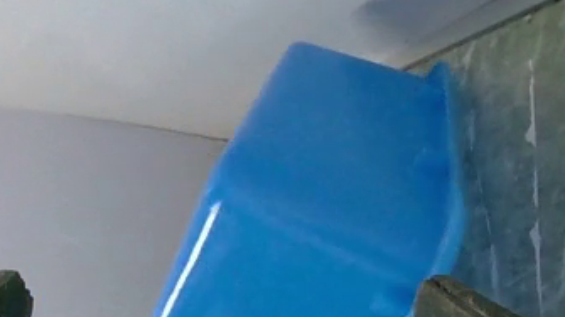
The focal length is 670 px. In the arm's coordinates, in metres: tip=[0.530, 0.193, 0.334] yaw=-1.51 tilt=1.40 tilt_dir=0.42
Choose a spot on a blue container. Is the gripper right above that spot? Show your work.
Blue container: at (302, 277)
Spot straight below the gripper: right of the picture
Gap right in the picture: about -0.172 m
Gap up in the picture: about 0.039 m
Picture right, in the arm's axes = (cos(yaw), sin(yaw)) = (cos(-1.51), sin(-1.51)) = (0.061, -0.998)
Picture up, in the arm's axes = (-sin(yaw), cos(yaw)) = (0.998, 0.061)
Move = gap right * picture right + gap up * picture up = -0.172 * (0.061, -0.998) + 0.039 * (0.998, 0.061) = (0.028, 0.174) m
New position = tip + move = (0.530, 0.193) + (0.028, 0.174) = (0.558, 0.367) m
Length of the move = sqrt(0.028^2 + 0.174^2) = 0.176 m
Lined up (within 0.02 m)? 0.176 >= 0.02, so no
